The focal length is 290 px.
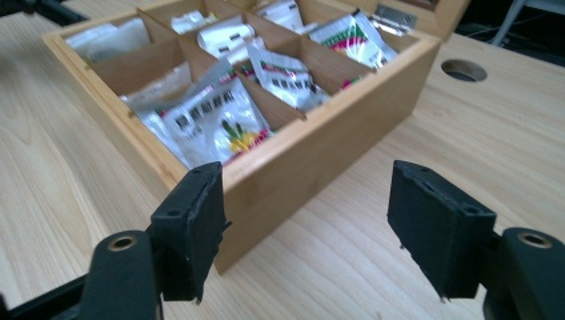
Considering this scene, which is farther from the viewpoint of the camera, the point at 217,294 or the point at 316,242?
the point at 316,242

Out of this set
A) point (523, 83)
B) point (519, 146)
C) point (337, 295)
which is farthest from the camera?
point (523, 83)

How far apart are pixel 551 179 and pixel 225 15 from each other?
1.037 ft

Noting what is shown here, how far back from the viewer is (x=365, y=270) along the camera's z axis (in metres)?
0.181

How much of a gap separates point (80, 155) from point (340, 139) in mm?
218

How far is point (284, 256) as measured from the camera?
0.187 meters

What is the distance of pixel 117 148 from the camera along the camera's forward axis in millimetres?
247

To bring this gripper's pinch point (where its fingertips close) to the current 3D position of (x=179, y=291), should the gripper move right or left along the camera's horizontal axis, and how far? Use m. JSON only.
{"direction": "left", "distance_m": 0.033}

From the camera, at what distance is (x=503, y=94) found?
11.93 inches

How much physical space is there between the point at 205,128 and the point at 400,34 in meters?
0.181

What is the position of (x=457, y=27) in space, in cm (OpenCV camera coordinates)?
(109.2, -82.4, 178.5)

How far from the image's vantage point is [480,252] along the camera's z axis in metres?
0.065

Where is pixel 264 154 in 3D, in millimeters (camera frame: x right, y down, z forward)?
(-9, -3, 146)

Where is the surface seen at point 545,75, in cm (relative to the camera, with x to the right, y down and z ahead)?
(29.8, -9.6, 32.6)

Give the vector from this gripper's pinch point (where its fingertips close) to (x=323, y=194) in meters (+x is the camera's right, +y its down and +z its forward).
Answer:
(0.022, 0.019, 0.107)

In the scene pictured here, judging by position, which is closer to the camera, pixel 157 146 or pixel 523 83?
pixel 157 146

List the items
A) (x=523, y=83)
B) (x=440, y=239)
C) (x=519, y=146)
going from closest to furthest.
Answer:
(x=440, y=239) → (x=519, y=146) → (x=523, y=83)

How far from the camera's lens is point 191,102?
0.175 meters

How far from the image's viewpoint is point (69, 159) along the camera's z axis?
0.243m

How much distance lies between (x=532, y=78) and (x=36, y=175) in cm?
49.9

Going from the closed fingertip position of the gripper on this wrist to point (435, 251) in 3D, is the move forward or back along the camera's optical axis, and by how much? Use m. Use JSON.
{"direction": "back", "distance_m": 0.040}

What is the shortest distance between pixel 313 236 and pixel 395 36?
0.177 meters

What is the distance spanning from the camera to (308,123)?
0.529 ft

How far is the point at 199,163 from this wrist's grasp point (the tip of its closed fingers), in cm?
7.6

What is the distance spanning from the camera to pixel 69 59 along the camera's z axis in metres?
0.207

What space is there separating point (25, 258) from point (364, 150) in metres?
0.251
